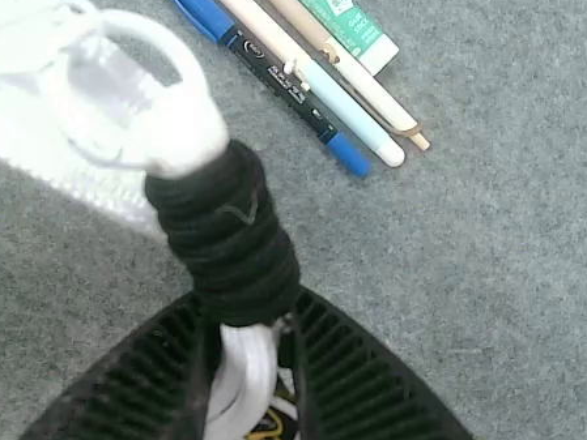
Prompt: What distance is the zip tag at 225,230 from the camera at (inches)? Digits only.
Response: 4.1

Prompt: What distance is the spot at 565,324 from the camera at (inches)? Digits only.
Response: 13.0

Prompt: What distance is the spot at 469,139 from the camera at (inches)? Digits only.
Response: 12.9

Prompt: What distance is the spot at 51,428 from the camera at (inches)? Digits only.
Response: 3.4

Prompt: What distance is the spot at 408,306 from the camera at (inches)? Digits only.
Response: 12.3

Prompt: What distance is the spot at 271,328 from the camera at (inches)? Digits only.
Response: 4.8

